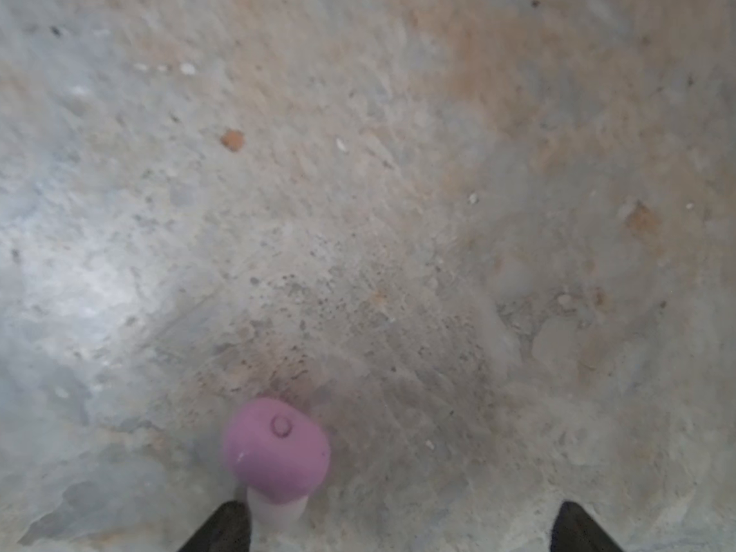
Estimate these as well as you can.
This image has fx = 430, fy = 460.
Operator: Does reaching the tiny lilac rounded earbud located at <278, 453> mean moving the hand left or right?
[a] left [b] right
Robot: [a] left
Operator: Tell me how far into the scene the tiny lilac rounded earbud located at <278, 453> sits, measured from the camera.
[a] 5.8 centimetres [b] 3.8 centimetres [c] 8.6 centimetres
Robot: [c] 8.6 centimetres
